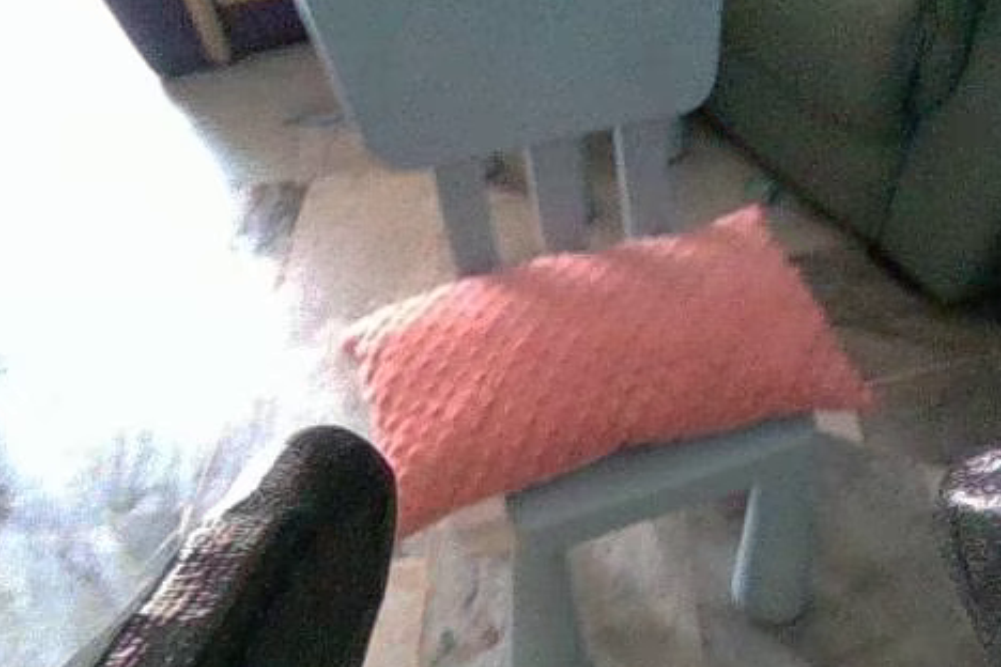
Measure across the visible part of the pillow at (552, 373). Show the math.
Physical span: about 40.7 cm
Endpoints: (372, 424), (813, 300)
Apparent span = sqrt((813 - 372)^2 + (424 - 300)^2) = 458 px
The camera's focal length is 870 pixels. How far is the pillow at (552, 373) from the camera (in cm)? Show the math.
Depth = focal length * physical span / apparent span = 870 * 40.7 / 458 = 77.3 cm
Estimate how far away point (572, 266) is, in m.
0.83
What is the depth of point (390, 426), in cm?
73.6
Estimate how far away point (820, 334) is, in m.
0.78
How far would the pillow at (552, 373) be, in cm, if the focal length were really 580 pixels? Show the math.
Depth = focal length * physical span / apparent span = 580 * 40.7 / 458 = 51.5 cm
